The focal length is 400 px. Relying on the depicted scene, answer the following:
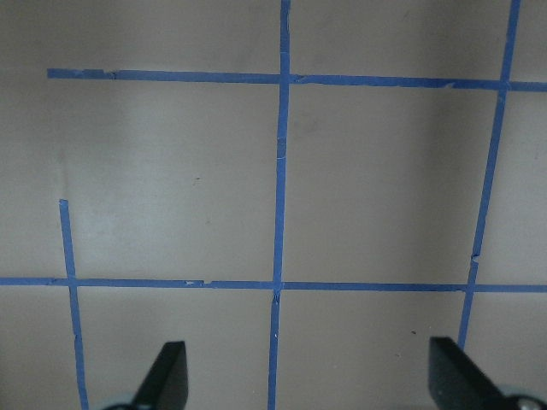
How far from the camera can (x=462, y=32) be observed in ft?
1.352

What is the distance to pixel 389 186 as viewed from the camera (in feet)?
1.502

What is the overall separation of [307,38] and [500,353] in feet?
1.547

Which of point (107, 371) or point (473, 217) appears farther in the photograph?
point (107, 371)

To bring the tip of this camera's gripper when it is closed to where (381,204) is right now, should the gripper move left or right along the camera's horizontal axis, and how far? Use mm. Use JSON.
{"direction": "right", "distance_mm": 113}

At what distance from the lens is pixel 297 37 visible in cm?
41.0

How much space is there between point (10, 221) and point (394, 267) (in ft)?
1.501

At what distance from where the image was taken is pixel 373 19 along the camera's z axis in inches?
16.03

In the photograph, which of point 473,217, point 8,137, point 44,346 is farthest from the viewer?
point 44,346

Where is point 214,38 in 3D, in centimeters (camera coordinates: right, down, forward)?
(-6.1, -17.4, 40.9)

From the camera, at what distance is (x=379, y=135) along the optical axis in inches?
17.36

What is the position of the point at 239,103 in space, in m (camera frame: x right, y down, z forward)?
(-0.037, -0.111, 0.428)

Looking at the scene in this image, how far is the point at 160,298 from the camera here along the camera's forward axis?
1.598ft

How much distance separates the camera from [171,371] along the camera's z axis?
12.7 cm

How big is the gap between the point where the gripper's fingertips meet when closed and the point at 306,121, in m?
0.314

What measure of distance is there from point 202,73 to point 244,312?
0.287 metres

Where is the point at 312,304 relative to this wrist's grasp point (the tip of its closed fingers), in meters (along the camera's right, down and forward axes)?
(0.035, 0.065, 0.337)

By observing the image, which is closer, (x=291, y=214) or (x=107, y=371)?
(x=291, y=214)

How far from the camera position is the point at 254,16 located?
404 millimetres

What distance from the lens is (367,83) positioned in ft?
1.394

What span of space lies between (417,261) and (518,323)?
16.8 cm

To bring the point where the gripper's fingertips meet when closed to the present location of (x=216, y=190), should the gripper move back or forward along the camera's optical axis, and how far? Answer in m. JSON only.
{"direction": "forward", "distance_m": 0.293}

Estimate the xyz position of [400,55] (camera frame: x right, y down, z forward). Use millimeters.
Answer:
(133, -159, 418)

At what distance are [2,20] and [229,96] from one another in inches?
9.46

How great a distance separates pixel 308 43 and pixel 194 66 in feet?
0.397

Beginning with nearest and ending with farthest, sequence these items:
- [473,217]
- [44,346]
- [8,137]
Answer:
[8,137]
[473,217]
[44,346]

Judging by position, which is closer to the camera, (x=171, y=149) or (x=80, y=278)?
(x=171, y=149)
